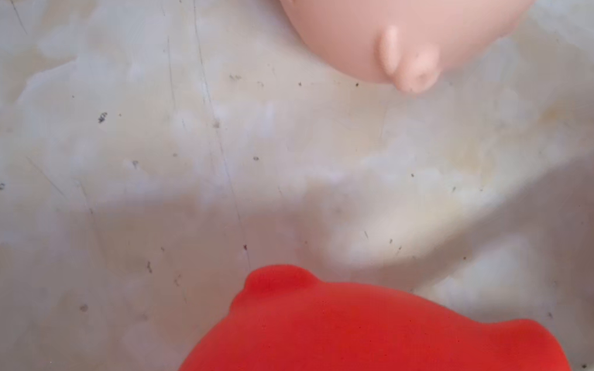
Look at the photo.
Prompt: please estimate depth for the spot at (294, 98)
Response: 17.7 cm or so.

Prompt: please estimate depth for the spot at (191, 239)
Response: 15.9 cm or so.

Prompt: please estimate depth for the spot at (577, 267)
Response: 18.4 cm or so.

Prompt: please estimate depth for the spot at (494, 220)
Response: 18.2 cm or so.

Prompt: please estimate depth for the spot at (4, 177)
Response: 15.4 cm or so.

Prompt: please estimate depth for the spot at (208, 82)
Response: 17.2 cm or so.

